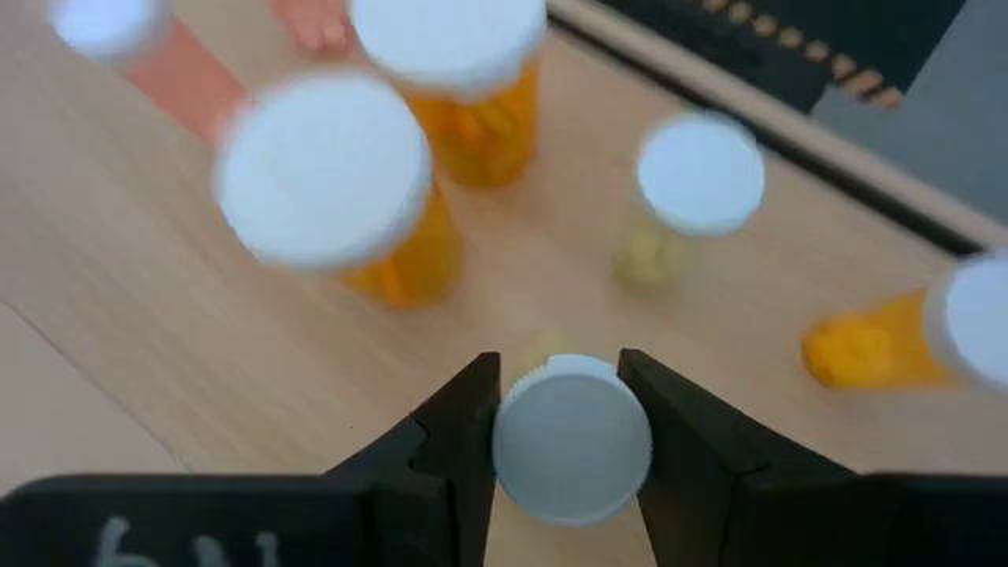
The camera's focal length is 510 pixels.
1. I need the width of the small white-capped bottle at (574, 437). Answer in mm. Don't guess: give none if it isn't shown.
27 millimetres
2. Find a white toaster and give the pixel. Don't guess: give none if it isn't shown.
none
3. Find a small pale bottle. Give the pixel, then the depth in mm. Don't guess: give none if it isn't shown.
(692, 192), 106 millimetres
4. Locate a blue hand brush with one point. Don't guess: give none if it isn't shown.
none
